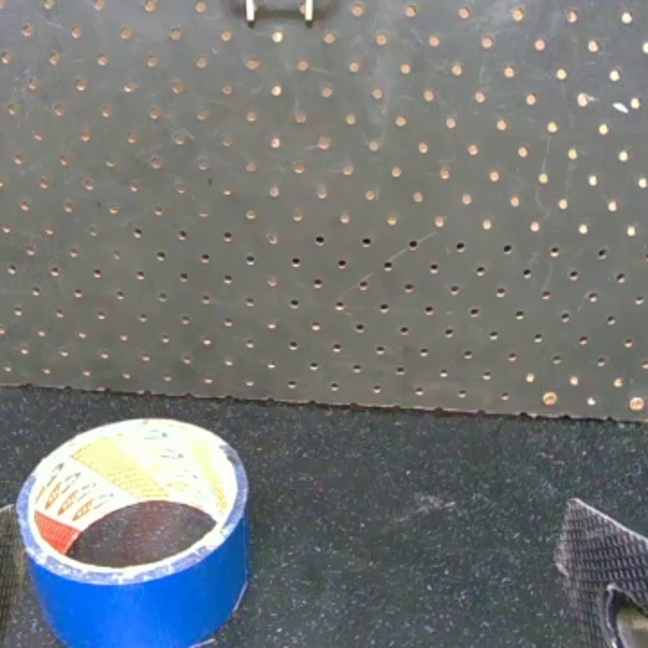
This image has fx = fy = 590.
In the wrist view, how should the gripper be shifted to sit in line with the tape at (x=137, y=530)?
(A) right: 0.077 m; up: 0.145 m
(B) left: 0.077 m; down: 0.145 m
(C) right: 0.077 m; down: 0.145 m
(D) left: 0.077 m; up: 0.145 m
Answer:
B
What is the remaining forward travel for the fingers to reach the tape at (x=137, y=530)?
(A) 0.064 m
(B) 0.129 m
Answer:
B
